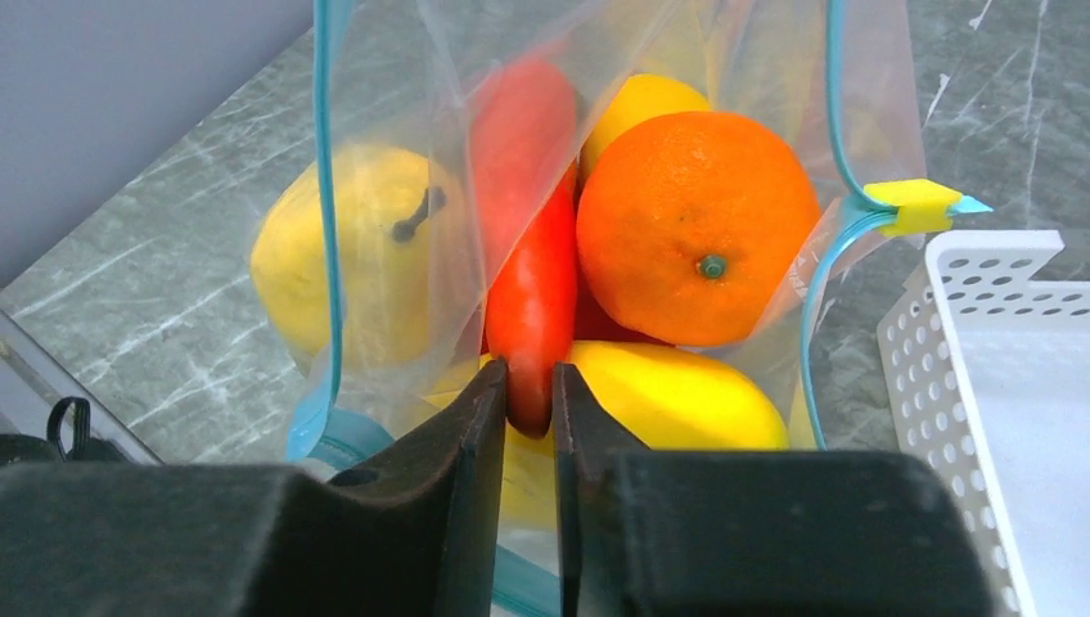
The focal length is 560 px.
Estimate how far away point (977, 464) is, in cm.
23.3
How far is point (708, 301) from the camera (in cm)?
15.2
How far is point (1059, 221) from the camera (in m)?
0.36
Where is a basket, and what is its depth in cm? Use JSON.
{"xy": [986, 328], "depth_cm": 33.2}
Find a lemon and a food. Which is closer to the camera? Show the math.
Lemon: pixel (652, 95), depth ~ 19.0 cm
Food: pixel (698, 202), depth ~ 14.8 cm
Comparison: 14.8 < 19.0
Answer: food
